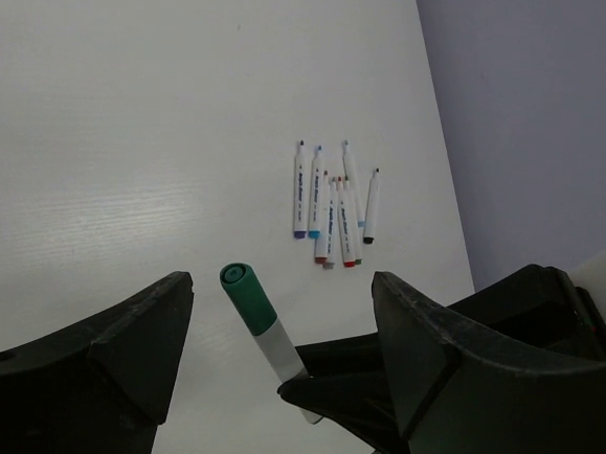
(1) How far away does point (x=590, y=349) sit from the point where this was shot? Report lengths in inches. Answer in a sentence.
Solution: The estimated depth of point (x=590, y=349) from the camera is 5.8 in.
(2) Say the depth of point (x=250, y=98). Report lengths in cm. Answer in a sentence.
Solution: The distance between the lens and point (x=250, y=98) is 42.2 cm.
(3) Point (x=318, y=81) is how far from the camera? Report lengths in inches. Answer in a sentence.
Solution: The depth of point (x=318, y=81) is 20.0 in.
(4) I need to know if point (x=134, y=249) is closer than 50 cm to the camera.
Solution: Yes.
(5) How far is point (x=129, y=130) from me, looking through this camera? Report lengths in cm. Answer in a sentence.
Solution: Along the camera's viewing axis, point (x=129, y=130) is 32.3 cm out.
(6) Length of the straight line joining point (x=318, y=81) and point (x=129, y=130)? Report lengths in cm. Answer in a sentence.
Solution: The actual distance between point (x=318, y=81) and point (x=129, y=130) is close to 26.4 cm.
